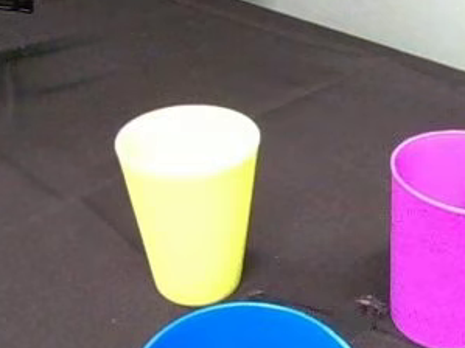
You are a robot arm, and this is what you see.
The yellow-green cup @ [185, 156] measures 5.1 cm across.
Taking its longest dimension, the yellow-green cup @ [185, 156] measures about 9.6 cm.
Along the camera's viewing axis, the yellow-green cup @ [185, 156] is 30.2 cm out.
